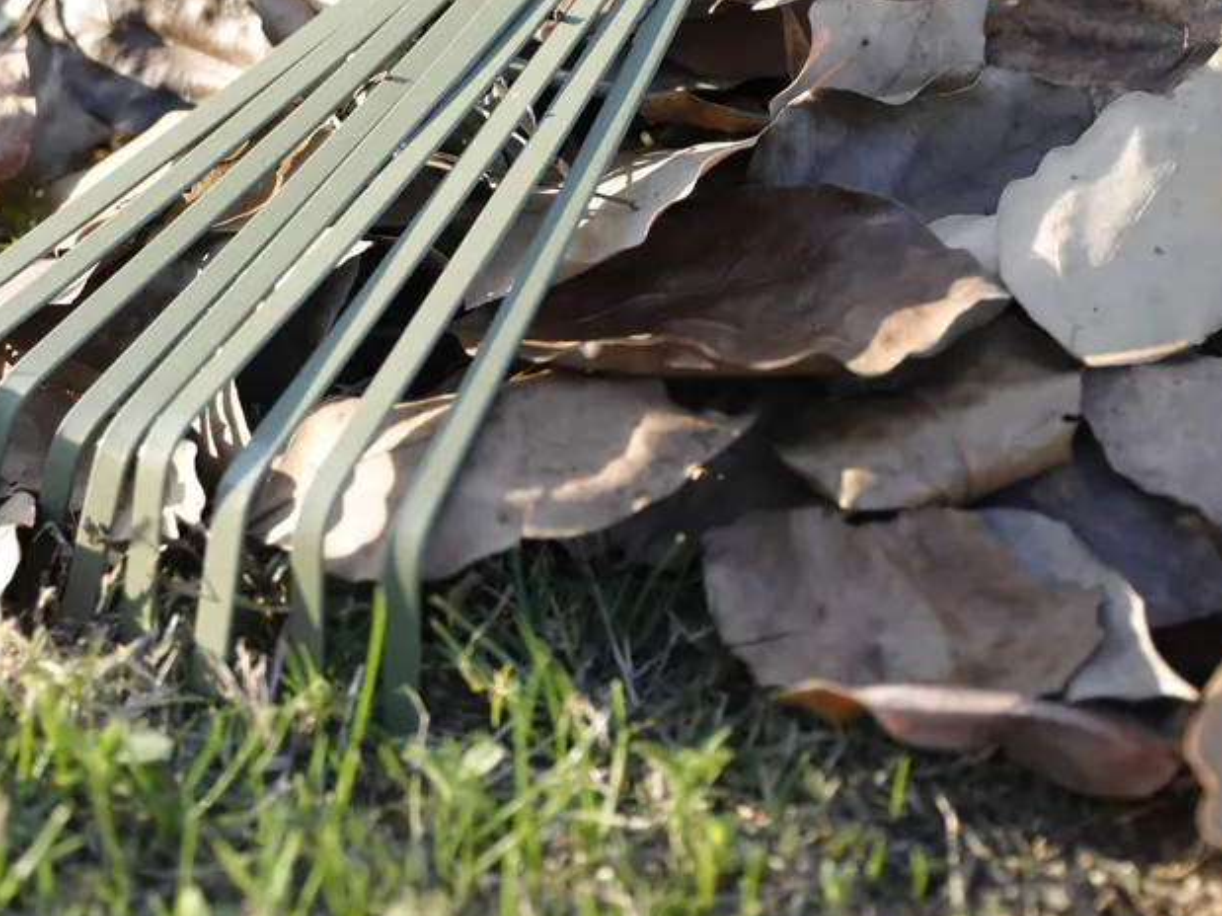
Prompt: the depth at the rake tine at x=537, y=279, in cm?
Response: 50.6 cm

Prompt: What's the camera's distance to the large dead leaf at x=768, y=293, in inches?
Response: 20.6 in

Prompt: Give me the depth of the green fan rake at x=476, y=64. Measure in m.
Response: 0.541 m

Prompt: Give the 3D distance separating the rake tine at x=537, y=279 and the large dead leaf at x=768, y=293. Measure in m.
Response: 0.041 m

